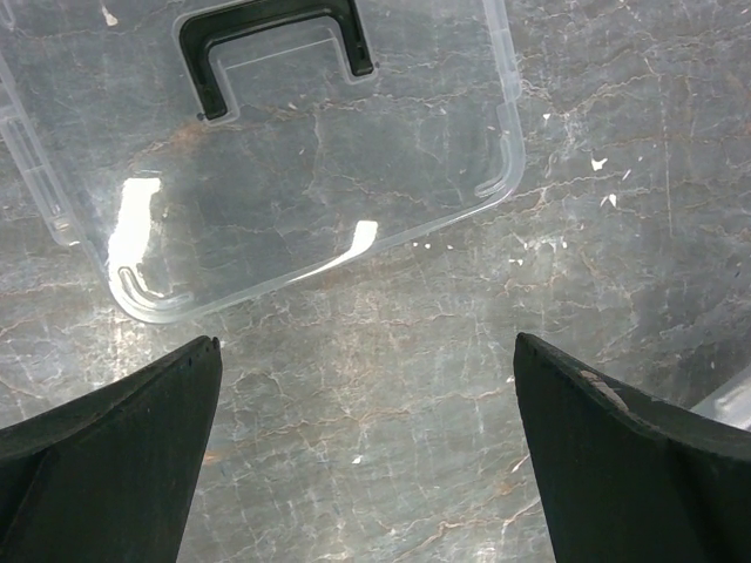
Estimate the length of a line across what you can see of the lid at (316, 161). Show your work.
True size ~ 25.0 cm
Edge pixels: (15, 161), (523, 161)
Size in pixels = 523 - 15 = 508 px
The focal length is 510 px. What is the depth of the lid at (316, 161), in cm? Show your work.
Depth = focal length * true size / size in pixels = 510 * 25.0 / 508 = 25.1 cm
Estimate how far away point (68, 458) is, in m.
0.07
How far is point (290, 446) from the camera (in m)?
0.28
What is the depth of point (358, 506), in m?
0.31
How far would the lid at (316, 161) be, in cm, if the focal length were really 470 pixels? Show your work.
Depth = focal length * true size / size in pixels = 470 * 25.0 / 508 = 23.1 cm
